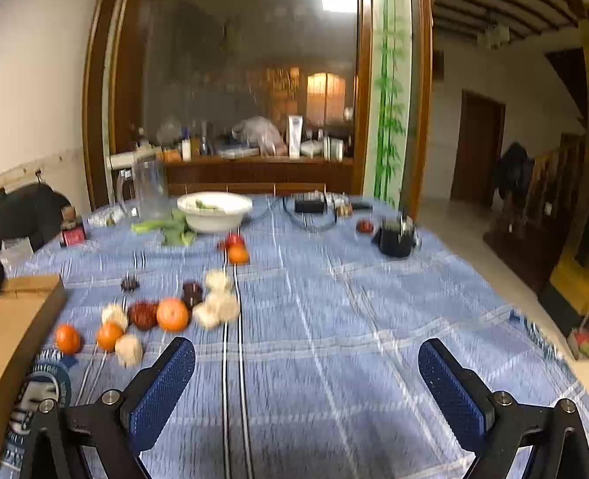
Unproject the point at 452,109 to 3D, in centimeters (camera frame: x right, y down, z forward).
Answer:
(250.6, -217.9, 345.0)

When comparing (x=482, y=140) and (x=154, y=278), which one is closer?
(x=154, y=278)

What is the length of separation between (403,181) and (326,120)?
44.1cm

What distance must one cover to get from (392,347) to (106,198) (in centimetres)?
174.5

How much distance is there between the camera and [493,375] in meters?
0.19

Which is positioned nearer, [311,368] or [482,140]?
[311,368]

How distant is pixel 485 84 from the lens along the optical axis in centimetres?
313.4

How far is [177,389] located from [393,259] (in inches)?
15.83

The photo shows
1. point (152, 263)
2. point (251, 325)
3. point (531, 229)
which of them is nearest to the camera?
point (251, 325)

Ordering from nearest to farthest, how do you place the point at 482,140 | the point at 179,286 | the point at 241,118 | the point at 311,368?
the point at 311,368 → the point at 179,286 → the point at 241,118 → the point at 482,140

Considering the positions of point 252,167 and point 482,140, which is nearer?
point 252,167

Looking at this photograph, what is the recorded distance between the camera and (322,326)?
0.912ft

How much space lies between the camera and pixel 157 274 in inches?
14.27

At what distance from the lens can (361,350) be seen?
0.802 feet

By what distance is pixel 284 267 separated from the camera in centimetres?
39.5

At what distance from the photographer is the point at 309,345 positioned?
0.25 metres

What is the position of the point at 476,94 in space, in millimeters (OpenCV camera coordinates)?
(2973, -2521, 3255)

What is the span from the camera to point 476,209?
3.70 metres

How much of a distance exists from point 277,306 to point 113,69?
149.2cm

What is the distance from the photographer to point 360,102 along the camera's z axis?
92.0cm

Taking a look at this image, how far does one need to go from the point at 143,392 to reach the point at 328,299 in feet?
0.91

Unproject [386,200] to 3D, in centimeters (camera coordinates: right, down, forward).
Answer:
(42.8, -18.8, 120.2)

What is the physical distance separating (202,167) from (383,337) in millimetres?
1019
